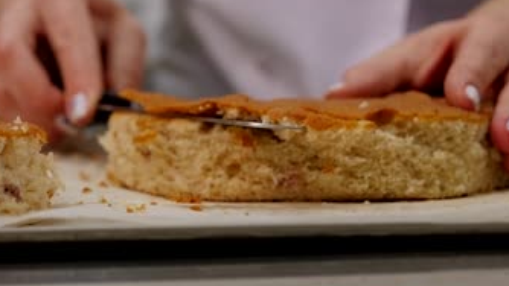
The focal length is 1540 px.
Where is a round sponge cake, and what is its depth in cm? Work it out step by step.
Position in the image: (304, 157)
Endpoints: (105, 148), (499, 154)
Size in the image = √((499 − 105)² + (154 − 148)²) = 394 px
Physical size ≈ 18.0 cm
Depth = focal length × physical size / size in the image = 1540 × 18.0 / 394 = 70.4 cm
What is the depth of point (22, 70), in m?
0.837
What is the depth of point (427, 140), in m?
0.710
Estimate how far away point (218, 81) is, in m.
1.006
